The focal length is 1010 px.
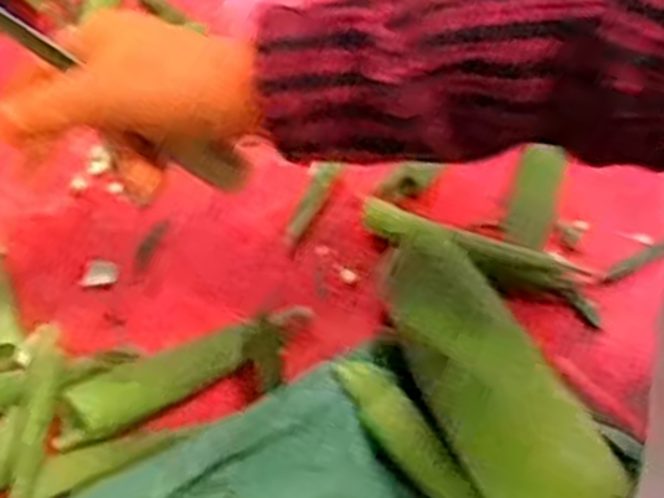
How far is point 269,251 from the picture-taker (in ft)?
2.161

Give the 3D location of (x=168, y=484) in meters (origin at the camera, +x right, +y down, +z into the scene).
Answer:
(-0.093, 0.132, 0.584)

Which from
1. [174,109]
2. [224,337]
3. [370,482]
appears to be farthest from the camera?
[224,337]

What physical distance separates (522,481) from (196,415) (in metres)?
0.195

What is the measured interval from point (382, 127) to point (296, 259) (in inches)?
8.16

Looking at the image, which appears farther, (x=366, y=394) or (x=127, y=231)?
(x=127, y=231)

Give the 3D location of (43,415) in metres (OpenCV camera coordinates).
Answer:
(-0.168, 0.095, 0.596)

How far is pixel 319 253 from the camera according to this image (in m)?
0.658

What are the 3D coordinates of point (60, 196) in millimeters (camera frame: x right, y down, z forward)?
(-183, -36, 680)

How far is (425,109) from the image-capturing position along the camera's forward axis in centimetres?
45.5

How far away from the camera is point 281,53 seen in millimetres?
457

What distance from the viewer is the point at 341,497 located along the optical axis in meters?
0.560

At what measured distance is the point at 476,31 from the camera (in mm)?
431

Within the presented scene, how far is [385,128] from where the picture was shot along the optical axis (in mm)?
466

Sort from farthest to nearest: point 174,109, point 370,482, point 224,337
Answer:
1. point 224,337
2. point 370,482
3. point 174,109

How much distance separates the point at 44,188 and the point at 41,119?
0.715 feet

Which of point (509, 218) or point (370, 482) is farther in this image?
point (509, 218)

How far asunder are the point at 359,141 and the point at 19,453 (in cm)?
28.3

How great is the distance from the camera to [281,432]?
1.896 ft

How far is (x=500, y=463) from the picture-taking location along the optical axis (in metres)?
0.549

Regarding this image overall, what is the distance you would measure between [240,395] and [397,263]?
0.125 metres

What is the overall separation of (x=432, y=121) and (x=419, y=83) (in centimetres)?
2.2
